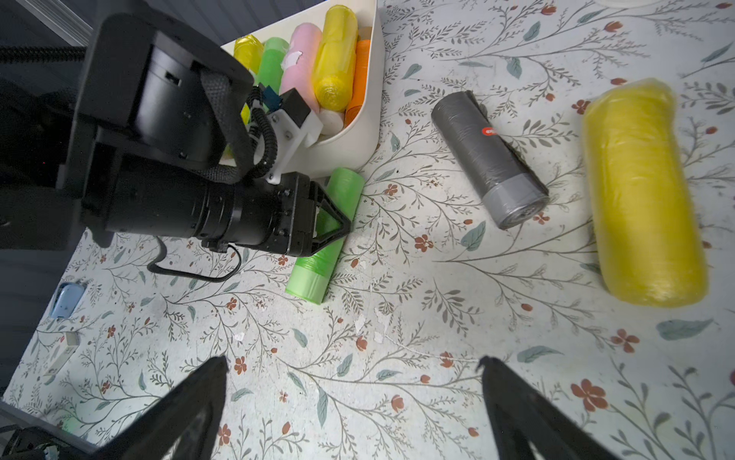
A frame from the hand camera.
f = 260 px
The gripper stays where it is. In which sideways direction in the picture should the yellow roll @ column 640, row 191 be moved to line up with it? Answer: left
What horizontal direction, left or right, takes the storage box @ column 357, row 139 to the grey roll @ column 489, row 159 in this picture? Answer: right
Which is it for the storage box @ column 357, row 139 to reach the yellow roll @ column 640, row 191: farther from the camera, or closer to it? Answer: closer
Picture the gripper moving 30 cm forward the way it points: would its fingertips end up past the grey roll @ column 489, row 159? Answer: Yes.
